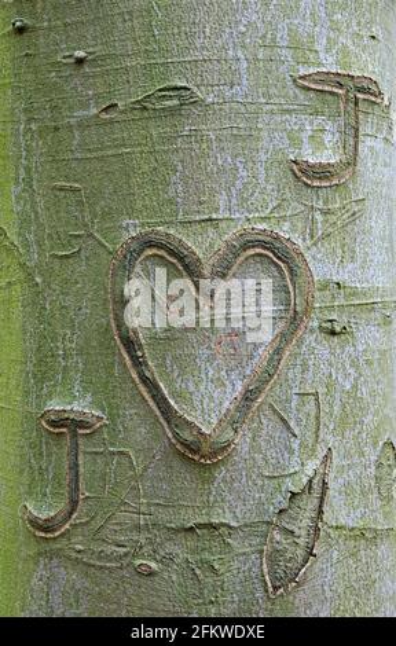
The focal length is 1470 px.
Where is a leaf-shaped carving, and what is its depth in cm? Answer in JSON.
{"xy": [296, 533], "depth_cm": 112.8}
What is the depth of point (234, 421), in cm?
111.4
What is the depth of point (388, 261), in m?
1.200
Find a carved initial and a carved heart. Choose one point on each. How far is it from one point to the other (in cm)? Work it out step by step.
Carved initial: pixel (73, 477), depth ~ 114.0 cm
Carved heart: pixel (212, 270), depth ~ 111.6 cm
Difference in the image plane ~ 19.3 cm
Depth difference = 114.0 - 111.6 = 2.4 cm
Total distance = sqrt(difference in the image plane**2 + depth difference**2) = sqrt(19.3**2 + 2.4**2) = 19.4 cm
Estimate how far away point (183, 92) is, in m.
1.120
